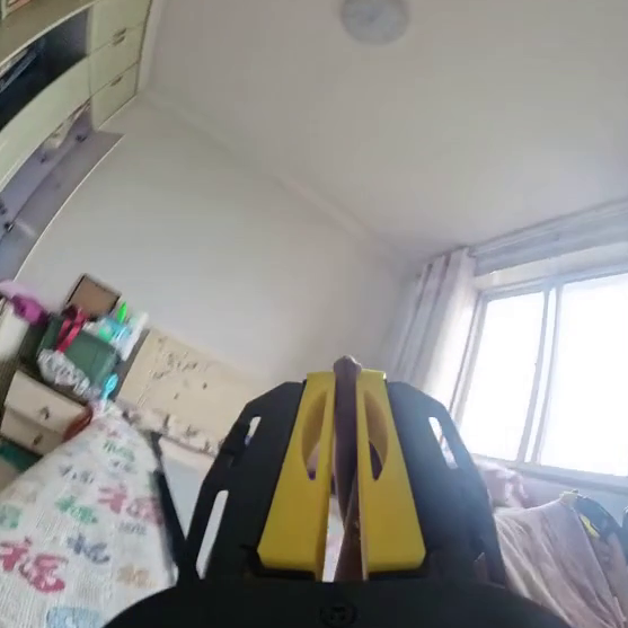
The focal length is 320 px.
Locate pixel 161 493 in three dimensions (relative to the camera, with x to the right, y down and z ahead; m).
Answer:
(-0.778, 0.842, 1.308)

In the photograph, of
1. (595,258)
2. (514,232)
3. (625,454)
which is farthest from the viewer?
(514,232)

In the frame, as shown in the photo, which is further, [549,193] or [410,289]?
[410,289]

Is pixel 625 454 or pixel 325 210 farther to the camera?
pixel 325 210

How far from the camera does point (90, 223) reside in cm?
329.8

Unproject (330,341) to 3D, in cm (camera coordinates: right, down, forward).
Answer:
(23.7, 37.9, 450.9)

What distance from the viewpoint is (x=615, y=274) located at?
265.6 cm

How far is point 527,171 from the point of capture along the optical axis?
3004 millimetres

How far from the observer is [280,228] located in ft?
14.657

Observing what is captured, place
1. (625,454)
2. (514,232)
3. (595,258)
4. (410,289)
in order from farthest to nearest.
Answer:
(410,289) > (514,232) > (595,258) > (625,454)

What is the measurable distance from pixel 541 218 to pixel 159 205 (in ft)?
15.920

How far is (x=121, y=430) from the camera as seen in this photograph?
2.165 metres

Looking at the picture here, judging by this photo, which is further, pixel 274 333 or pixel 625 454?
pixel 274 333

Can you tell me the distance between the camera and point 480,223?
3987 millimetres

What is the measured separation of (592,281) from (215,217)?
4828mm

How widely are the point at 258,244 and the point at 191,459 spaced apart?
2.887 metres

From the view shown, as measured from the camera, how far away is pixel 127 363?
312.7cm

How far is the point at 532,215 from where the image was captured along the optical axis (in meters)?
3.446

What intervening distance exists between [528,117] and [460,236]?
81.57 inches

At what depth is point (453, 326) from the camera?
3941 mm

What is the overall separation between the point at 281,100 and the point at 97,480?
13.605 feet

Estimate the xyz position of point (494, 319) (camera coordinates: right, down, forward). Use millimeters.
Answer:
(2525, 12, 4028)

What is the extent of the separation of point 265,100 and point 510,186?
3.168 meters
